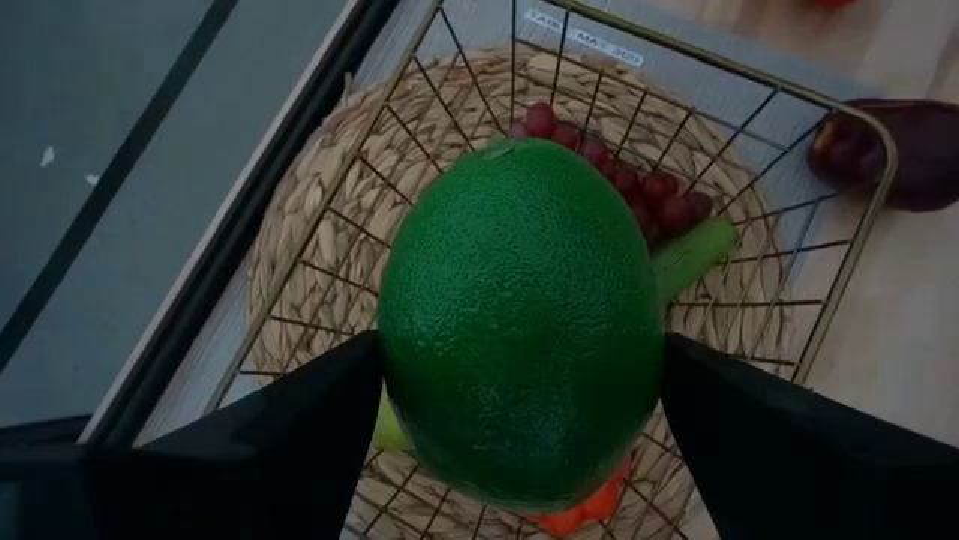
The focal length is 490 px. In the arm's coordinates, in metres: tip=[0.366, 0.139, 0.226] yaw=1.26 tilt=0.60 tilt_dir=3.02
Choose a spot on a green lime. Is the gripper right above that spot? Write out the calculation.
Green lime: pixel (517, 345)
Spot straight below the gripper: (527, 359)
Gap right in the image ≈ 0.000 m
Gap up in the image ≈ 0.000 m
Image right, in the arm's axes = (cos(yaw), sin(yaw)) = (cos(1.26), sin(1.26)) = (0.306, 0.952)
Image up, in the arm's axes = (-sin(yaw), cos(yaw)) = (-0.952, 0.306)
Move = gap right × image right + gap up × image up = 0.000 × (0.306, 0.952) + 0.000 × (-0.952, 0.306) = (0.000, 0.000) m
Target = tip + move = (0.366, 0.139) + (0.000, 0.000) = (0.366, 0.139) m
Distance to move = √(0.000² + 0.000²) = 0.000 m
Lined up (within 0.02 m)? 0.000 < 0.02, so yes
